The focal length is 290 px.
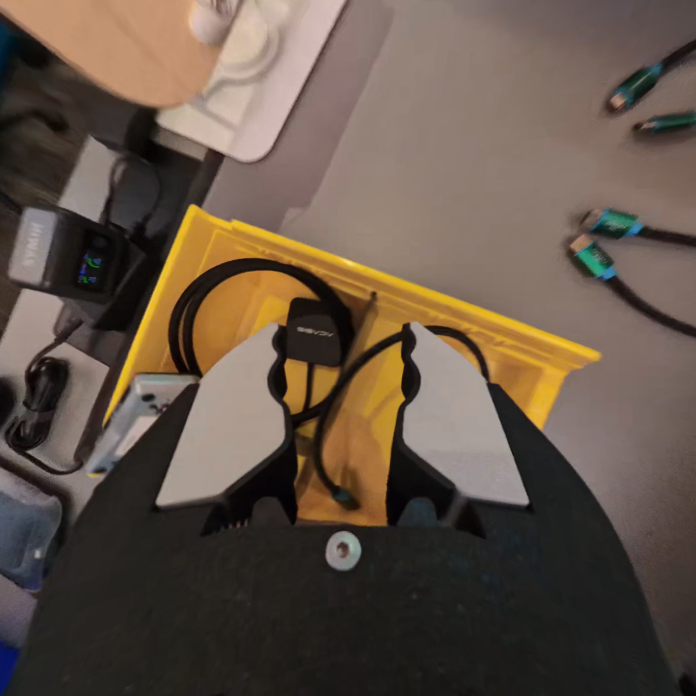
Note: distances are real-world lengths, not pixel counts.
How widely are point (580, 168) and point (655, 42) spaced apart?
0.12 metres

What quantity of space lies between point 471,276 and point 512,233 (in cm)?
5.2

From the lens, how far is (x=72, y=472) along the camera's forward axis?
329mm

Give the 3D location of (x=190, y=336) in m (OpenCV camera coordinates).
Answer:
(-0.121, -0.009, 0.225)

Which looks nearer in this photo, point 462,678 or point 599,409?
point 462,678

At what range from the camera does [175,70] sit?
18.7 cm

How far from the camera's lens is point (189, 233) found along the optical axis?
21.2 centimetres

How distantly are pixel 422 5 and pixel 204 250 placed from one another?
33.0cm

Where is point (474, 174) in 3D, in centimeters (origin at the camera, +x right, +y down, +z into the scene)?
(12.0, -16.4, 27.6)

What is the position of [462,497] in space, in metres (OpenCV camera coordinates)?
(0.024, 0.031, 0.061)

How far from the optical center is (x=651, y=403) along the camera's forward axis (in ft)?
0.81

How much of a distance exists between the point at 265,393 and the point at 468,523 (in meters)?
0.06

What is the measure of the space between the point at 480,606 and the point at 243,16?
0.50 meters

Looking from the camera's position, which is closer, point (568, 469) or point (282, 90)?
point (568, 469)

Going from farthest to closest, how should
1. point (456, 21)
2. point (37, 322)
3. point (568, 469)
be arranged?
point (37, 322), point (456, 21), point (568, 469)

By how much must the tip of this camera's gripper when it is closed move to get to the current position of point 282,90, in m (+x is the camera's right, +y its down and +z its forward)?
(-0.068, -0.262, 0.166)

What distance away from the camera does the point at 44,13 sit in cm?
14.7

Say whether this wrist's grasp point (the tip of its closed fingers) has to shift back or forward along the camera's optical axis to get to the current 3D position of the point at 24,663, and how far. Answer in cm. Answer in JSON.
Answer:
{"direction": "back", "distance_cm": 10.2}

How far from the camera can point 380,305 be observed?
23.8 cm

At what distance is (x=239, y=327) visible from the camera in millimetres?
305

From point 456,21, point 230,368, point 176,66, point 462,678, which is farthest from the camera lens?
point 456,21

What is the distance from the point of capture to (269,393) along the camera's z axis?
0.284 feet

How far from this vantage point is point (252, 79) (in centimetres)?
31.5

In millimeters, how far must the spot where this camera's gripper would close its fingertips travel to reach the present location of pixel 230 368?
62

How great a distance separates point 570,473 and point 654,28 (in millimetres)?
422

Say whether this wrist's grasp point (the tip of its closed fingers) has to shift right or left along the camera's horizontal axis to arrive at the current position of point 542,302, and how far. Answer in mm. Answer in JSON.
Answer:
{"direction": "right", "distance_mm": 176}
